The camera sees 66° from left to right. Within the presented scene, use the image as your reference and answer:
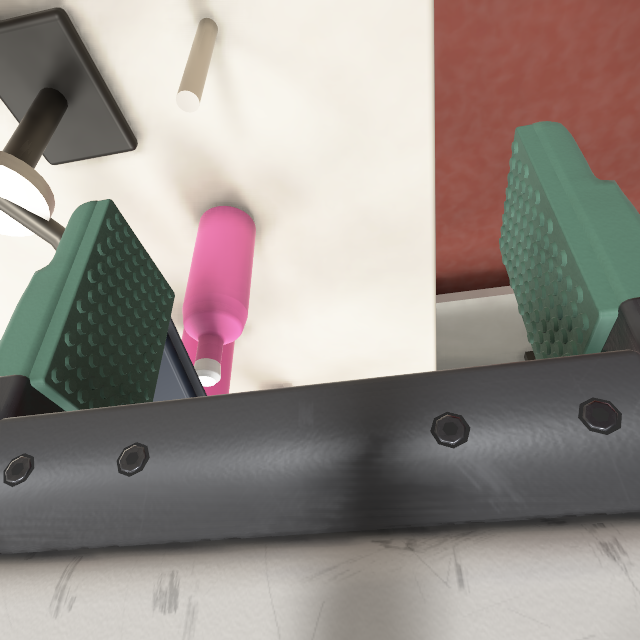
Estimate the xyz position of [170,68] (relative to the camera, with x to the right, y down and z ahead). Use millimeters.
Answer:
(-164, -275, 540)

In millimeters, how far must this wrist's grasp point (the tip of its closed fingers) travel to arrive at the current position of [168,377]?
344

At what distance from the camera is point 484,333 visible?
2.075m

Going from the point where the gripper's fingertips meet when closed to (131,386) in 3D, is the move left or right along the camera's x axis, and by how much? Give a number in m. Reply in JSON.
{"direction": "left", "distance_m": 0.045}

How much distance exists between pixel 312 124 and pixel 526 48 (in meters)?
0.994

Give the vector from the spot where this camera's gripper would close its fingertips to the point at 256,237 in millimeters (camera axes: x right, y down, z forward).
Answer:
(-95, -99, 615)

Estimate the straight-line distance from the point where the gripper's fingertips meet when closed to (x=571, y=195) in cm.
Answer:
6.1

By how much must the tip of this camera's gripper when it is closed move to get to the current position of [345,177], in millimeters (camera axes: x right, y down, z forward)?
(35, -165, 529)

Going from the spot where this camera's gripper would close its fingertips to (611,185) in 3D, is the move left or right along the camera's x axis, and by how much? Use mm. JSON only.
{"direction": "right", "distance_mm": 54}

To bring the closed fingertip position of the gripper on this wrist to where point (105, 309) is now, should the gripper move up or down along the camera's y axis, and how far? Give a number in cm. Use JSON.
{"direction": "down", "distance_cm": 2.3}

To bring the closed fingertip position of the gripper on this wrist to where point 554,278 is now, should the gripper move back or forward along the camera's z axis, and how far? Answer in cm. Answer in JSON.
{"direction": "back", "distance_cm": 3.6}

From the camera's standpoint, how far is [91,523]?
6.4 centimetres

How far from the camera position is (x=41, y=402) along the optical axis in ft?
0.304

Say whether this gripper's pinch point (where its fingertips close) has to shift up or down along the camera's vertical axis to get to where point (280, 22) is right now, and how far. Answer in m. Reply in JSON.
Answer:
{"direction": "up", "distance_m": 0.279}

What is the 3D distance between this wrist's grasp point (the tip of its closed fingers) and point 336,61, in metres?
0.480

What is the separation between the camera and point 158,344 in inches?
5.32

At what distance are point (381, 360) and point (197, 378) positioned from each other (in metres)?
0.641

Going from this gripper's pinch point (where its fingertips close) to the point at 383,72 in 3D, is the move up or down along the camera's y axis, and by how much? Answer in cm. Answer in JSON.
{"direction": "up", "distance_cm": 24.9}

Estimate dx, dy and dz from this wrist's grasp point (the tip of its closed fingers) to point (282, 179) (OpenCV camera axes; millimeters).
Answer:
(-49, -163, 530)
